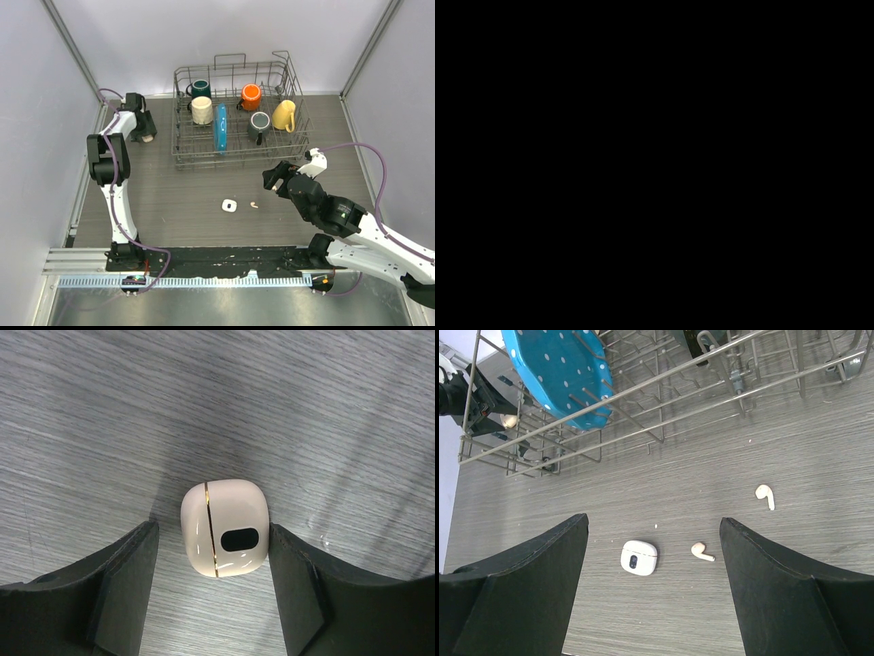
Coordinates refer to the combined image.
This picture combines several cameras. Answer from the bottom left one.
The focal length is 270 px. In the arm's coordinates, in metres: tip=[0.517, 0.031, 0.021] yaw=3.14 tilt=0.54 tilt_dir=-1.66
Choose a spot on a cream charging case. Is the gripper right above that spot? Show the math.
Cream charging case: at (224, 528)
Where the gripper would land: (212, 527)
Offset right in the image ≈ 0.005 m
Offset up in the image ≈ 0.010 m
Image right, in the arm's axes = (cos(yaw), sin(yaw)) = (cos(3.14), sin(3.14)) = (-1.000, 0.002)
Image up, in the arm's axes = (-sin(yaw), cos(yaw)) = (-0.002, -1.000)
Move = offset right * image right + offset up * image up = 0.005 * (-1.000, 0.002) + 0.010 * (-0.002, -1.000) = (-0.005, -0.010) m
New position = tip + move = (0.517, 0.031) + (-0.005, -0.010) = (0.512, 0.021) m
Length of the move = sqrt((-0.005)^2 + (-0.010)^2) = 0.011 m
Lined up (within 0.02 m)? 0.011 < 0.02, so yes
